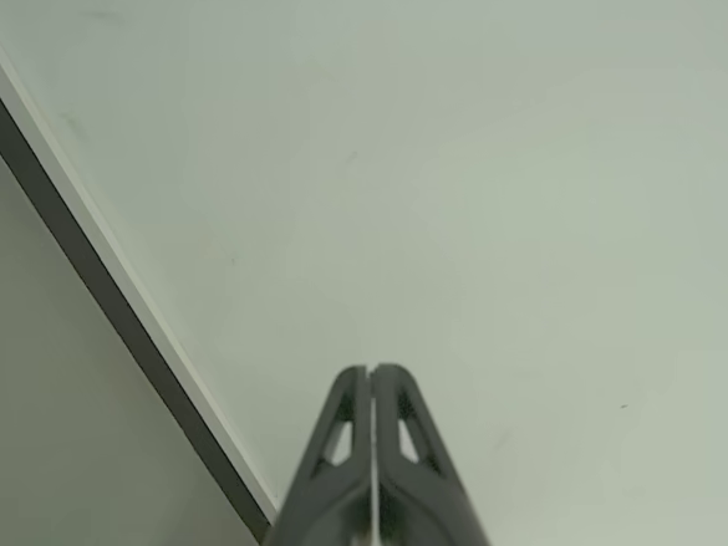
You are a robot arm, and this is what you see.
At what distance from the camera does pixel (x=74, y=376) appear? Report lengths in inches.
28 in.

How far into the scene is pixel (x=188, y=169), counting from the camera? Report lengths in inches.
27 in.

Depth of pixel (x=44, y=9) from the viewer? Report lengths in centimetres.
61 cm.

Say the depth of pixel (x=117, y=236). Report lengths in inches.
29 in.

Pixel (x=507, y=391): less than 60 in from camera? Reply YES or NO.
YES.

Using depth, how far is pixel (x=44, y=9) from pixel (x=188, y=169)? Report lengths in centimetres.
20 cm.

